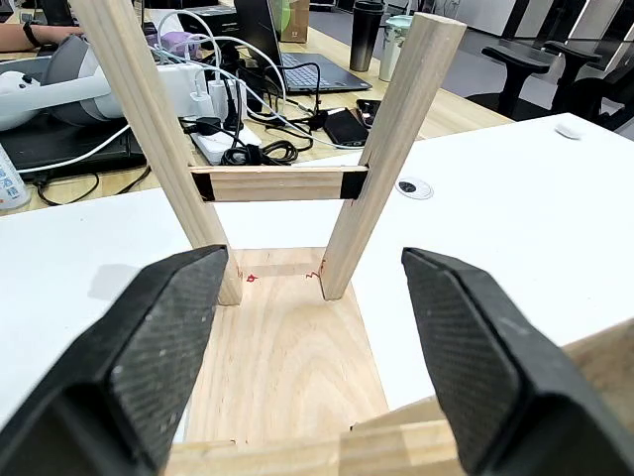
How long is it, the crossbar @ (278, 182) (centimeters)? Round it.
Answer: I'd guess 12cm.
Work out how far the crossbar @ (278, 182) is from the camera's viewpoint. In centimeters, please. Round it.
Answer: 21cm or so.
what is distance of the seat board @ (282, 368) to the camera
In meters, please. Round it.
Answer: Roughly 0.25m.
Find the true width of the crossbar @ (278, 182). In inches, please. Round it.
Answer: 1in, roughly.
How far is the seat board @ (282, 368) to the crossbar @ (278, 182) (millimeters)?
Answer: Straight line: 151mm.
